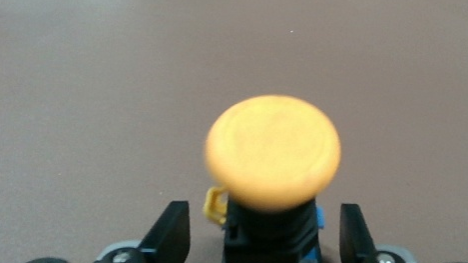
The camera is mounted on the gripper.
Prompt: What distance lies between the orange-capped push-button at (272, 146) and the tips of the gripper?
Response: About 7.1 cm straight-line.

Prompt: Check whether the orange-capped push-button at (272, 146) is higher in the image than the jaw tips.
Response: Yes.

